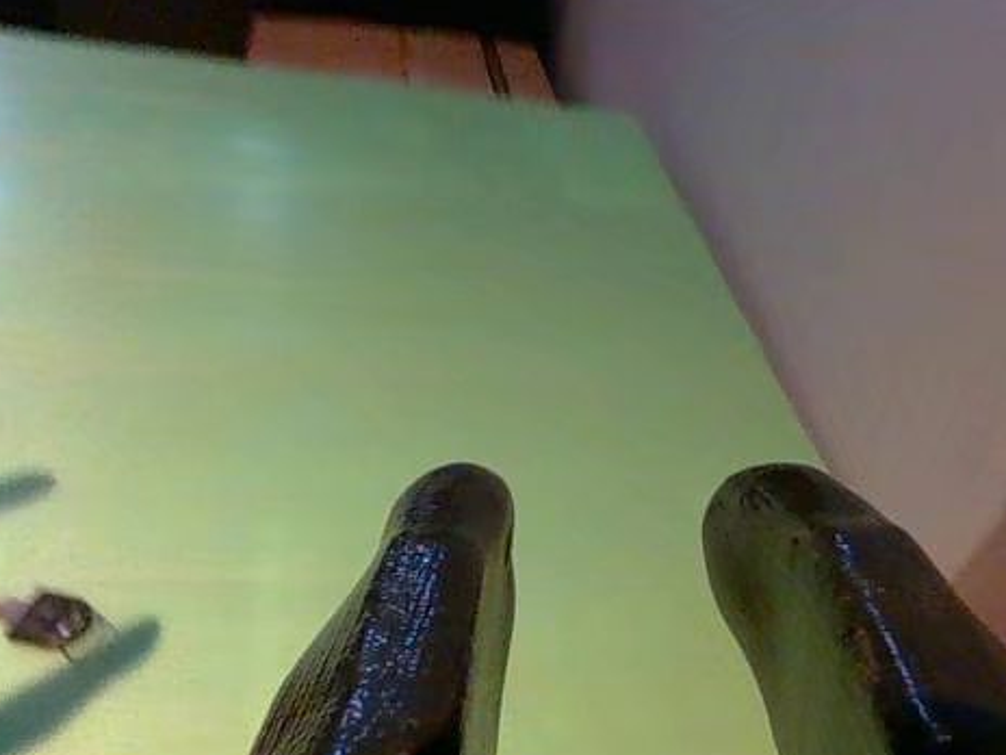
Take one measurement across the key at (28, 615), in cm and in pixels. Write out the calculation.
True size: about 1.6 cm
Opposite edges: (21, 642), (35, 592)
Size in the image = sqrt((35 - 21)^2 + (642 - 592)^2) = 52 px
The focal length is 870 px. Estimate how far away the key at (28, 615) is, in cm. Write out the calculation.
Distance = focal length * true size / size in the image = 870 * 1.6 / 52 = 26.8 cm
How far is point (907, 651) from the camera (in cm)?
6.5
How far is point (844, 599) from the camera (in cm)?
7.1
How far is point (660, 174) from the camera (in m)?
0.57
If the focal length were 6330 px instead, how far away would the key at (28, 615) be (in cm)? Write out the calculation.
Distance = focal length * true size / size in the image = 6330 * 1.6 / 52 = 194.8 cm
